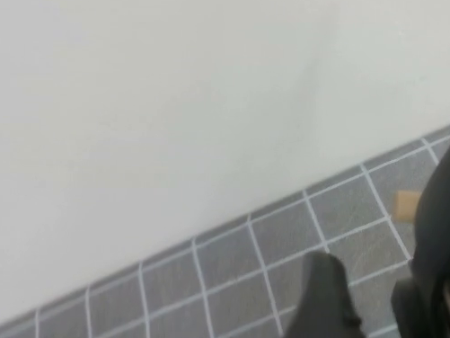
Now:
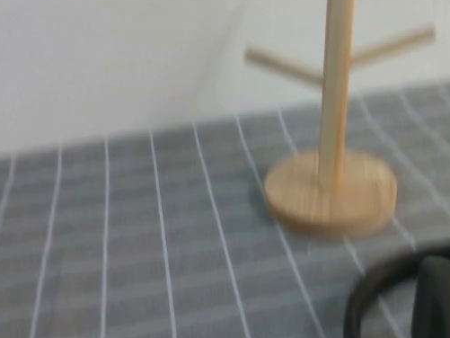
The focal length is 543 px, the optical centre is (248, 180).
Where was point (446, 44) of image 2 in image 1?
out of view
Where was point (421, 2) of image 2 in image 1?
out of view
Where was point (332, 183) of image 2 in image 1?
out of view
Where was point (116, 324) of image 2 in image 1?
out of view
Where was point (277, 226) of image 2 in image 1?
out of view
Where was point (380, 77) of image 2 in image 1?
out of view
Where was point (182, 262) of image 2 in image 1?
out of view
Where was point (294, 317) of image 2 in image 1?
out of view
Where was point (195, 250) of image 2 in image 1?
out of view
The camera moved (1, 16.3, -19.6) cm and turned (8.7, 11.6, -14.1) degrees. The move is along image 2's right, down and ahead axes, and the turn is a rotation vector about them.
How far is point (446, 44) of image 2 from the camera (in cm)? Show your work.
In image 1: out of view, so can't triangulate
Estimated depth ≈ 54.9 cm
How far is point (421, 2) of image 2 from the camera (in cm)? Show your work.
In image 1: out of view, so can't triangulate
Estimated depth ≈ 52.4 cm
